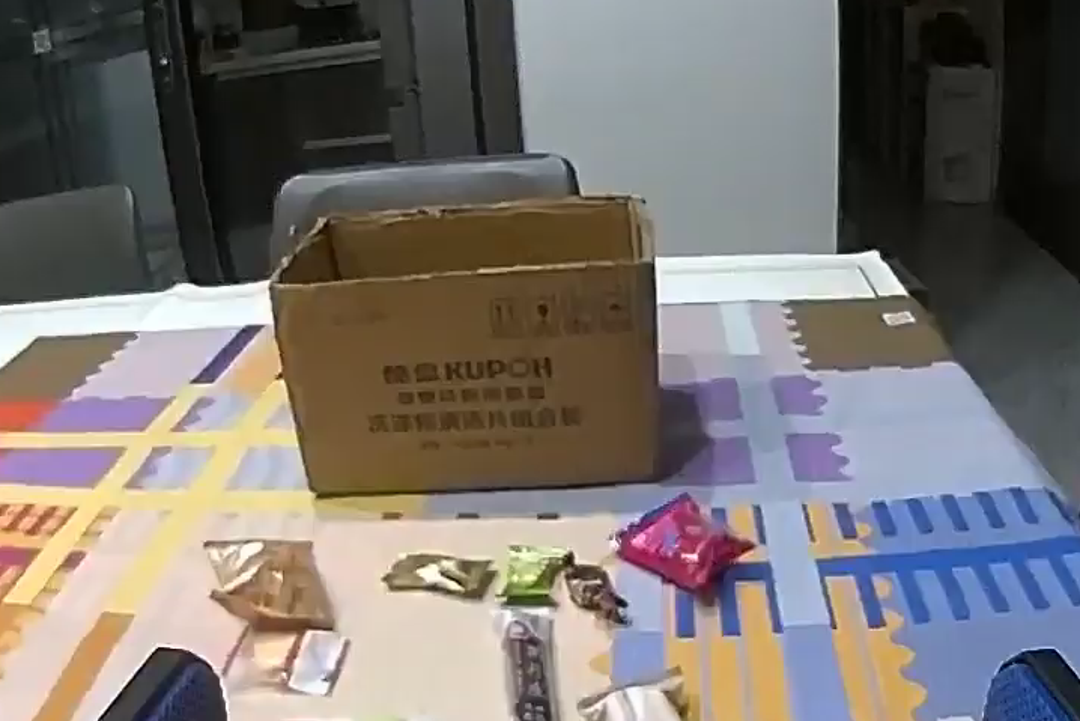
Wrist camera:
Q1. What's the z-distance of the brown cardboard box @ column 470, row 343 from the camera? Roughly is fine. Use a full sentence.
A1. The brown cardboard box @ column 470, row 343 sits 54 cm from the camera.

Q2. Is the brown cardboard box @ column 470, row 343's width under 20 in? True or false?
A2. true

